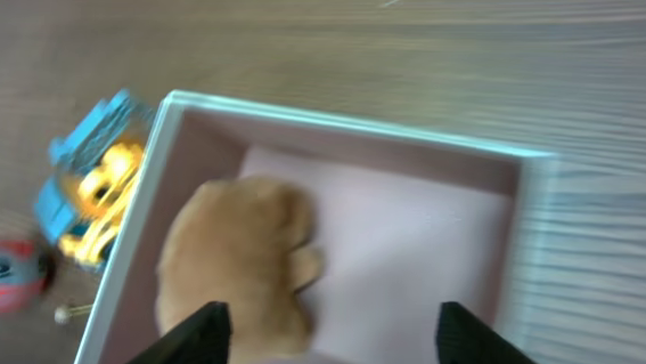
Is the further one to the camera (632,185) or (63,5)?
(63,5)

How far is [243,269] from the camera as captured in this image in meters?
0.183

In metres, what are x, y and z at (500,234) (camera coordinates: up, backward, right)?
(-0.031, -0.217, 0.106)

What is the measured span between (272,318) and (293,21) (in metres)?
0.232

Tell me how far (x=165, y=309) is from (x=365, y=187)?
140 millimetres

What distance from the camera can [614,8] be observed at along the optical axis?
0.227 meters

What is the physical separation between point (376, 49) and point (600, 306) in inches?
8.40

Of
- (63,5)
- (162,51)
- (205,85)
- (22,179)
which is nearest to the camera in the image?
(205,85)

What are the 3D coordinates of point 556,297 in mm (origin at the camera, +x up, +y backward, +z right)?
(-65, -203, 131)

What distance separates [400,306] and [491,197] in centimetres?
8.7

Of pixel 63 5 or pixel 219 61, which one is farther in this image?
pixel 63 5

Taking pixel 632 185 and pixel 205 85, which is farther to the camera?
pixel 205 85

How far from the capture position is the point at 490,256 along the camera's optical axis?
21.6 cm

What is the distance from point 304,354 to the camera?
238mm

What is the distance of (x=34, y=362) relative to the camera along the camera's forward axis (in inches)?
12.21

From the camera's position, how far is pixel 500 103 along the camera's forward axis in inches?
9.32

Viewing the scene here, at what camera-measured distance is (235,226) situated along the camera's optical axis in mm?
189

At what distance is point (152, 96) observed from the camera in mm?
334

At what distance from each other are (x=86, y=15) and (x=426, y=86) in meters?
0.364

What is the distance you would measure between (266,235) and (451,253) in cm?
11.3

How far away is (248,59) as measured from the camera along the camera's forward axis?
308 mm

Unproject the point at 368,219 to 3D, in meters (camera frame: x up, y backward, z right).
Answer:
(-0.025, -0.244, 0.030)

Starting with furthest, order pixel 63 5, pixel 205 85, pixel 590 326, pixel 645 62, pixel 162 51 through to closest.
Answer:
pixel 63 5, pixel 162 51, pixel 205 85, pixel 645 62, pixel 590 326
